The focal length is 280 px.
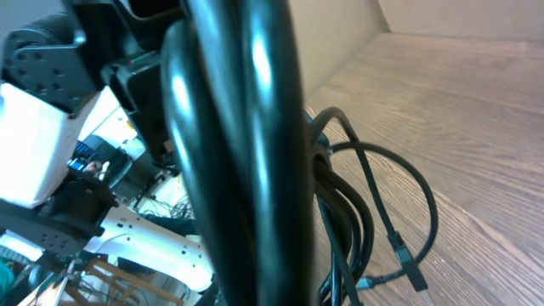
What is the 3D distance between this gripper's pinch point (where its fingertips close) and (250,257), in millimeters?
34

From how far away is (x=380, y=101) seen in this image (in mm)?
751

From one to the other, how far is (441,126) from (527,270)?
0.30 m

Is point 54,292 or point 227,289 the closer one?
point 227,289

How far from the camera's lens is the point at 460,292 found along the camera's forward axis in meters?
0.38

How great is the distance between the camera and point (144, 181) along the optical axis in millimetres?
3840

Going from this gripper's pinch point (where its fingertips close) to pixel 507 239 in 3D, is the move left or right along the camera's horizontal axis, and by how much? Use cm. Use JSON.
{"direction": "right", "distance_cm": 33.5}

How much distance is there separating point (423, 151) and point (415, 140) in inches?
1.50

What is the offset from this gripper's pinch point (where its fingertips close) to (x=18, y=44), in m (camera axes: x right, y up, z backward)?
(-0.182, 0.112, -0.104)

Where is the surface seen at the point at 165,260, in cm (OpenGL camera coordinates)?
(-16.0, -16.7, -42.1)

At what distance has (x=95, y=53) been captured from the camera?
20.2 cm

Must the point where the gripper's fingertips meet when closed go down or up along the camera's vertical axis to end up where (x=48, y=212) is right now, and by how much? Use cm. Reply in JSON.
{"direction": "down", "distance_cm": 4.3}

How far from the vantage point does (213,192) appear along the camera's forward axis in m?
0.06

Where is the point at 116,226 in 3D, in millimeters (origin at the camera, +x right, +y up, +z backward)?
(-218, -107, -391)

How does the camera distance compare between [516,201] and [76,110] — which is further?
[516,201]

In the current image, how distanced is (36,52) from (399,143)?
2.048 ft

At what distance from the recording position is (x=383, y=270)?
0.46m

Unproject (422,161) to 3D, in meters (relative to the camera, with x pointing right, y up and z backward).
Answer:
(0.306, -0.021, -0.549)

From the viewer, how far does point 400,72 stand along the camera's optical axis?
778 millimetres

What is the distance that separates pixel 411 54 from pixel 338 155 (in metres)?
0.38

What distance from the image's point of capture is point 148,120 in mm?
146

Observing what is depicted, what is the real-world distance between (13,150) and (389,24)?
1.04 meters

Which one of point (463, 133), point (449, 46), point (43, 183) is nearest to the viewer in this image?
point (43, 183)

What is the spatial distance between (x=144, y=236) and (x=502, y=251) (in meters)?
0.51

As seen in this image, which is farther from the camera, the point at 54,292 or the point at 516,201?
the point at 54,292

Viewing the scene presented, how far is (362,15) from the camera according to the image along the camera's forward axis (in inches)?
37.95

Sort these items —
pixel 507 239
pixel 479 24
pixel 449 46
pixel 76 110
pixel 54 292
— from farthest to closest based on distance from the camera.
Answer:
pixel 54 292, pixel 449 46, pixel 479 24, pixel 507 239, pixel 76 110
